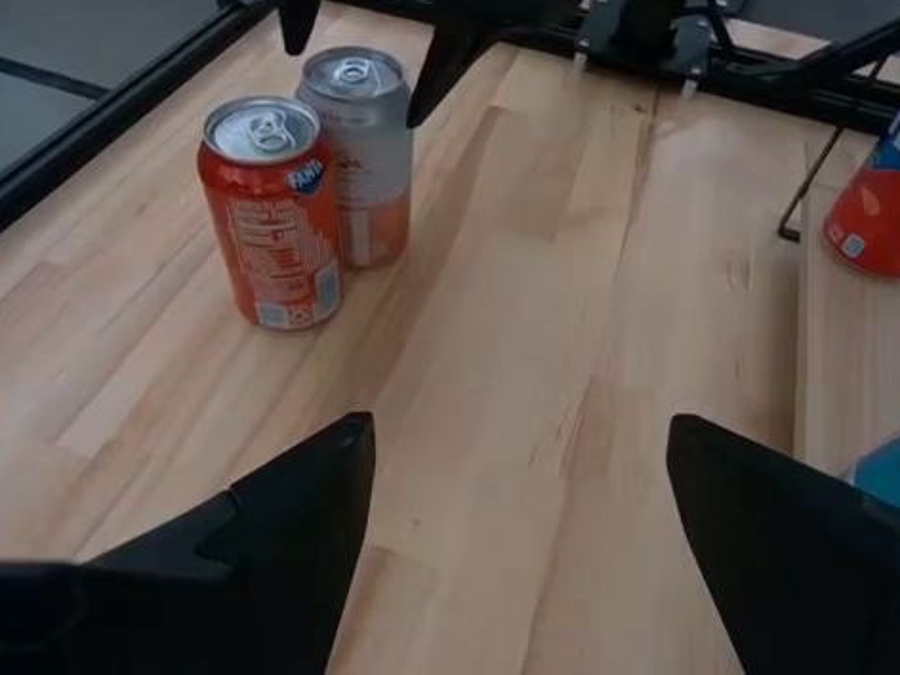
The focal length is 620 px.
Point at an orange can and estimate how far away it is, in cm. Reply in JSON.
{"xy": [265, 153], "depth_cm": 28.2}
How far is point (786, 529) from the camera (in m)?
0.073
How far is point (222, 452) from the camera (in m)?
0.317
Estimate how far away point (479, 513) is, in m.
0.311
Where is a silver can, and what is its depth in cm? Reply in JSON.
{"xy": [355, 90], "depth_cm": 32.1}
